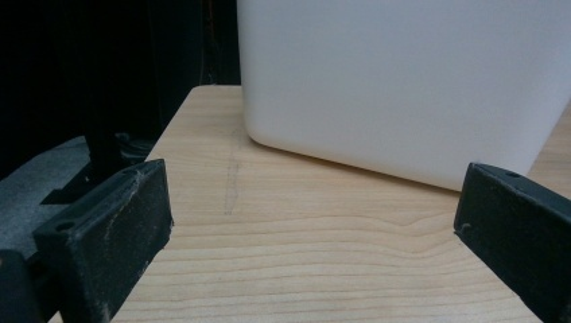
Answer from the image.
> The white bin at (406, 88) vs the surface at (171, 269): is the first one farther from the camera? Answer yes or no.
Yes.
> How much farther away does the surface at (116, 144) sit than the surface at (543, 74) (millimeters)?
979 mm.
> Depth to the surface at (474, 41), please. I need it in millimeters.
170 mm.
